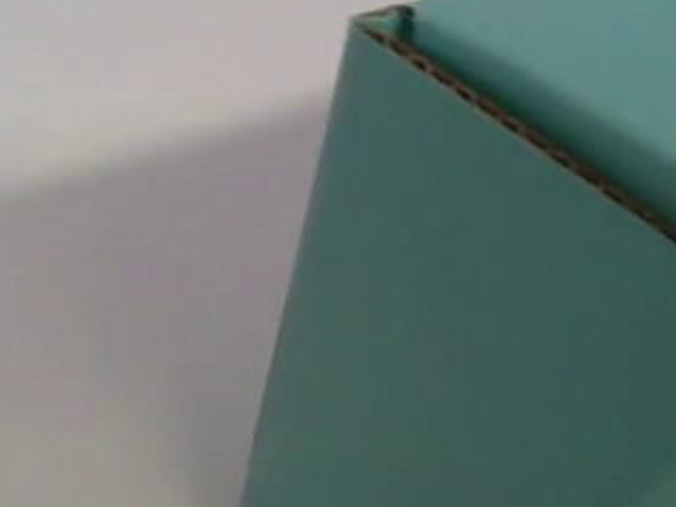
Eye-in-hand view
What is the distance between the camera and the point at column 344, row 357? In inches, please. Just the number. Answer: 3.6
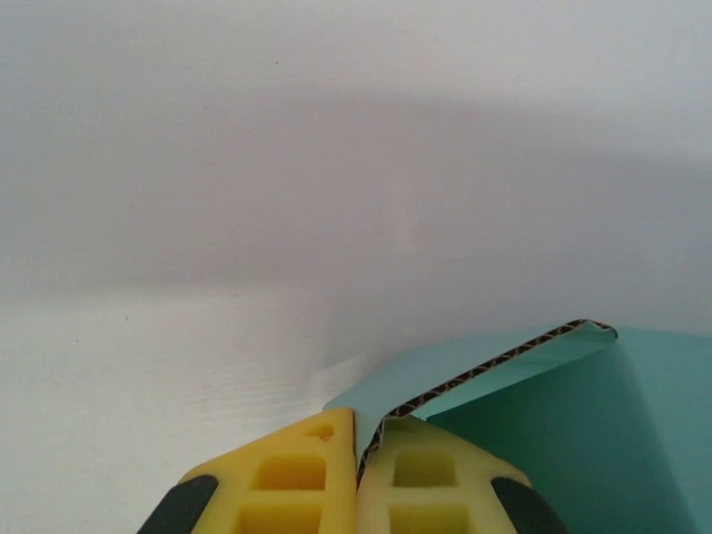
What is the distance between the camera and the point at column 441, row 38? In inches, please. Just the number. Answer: 7.4
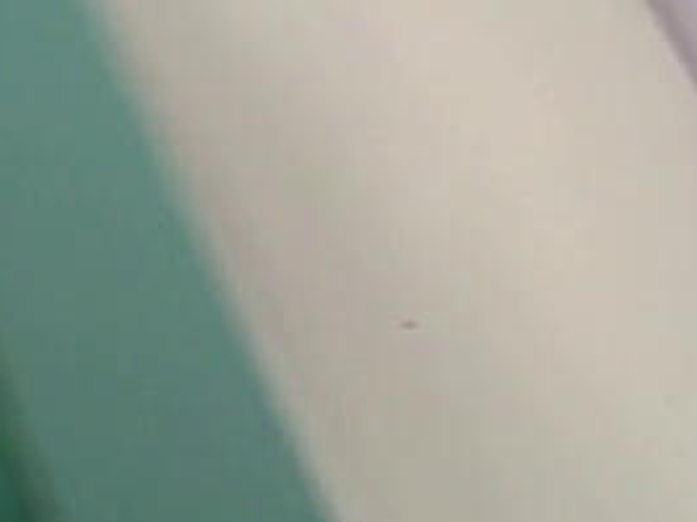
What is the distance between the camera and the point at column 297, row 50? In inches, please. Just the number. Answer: 12.5
